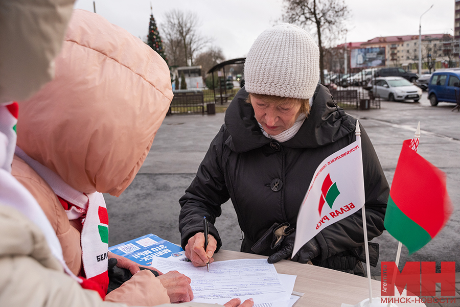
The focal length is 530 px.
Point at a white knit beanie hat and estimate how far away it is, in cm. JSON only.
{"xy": [283, 63], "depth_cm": 132.7}
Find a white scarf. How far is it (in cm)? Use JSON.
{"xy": [288, 131], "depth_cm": 142.1}
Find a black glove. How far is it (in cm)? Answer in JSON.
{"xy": [300, 255], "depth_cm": 130.8}
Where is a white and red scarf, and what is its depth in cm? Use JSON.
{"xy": [89, 222], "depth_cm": 97.8}
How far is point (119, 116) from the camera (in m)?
0.874
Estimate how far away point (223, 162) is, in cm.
152.1
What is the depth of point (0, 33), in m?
0.658
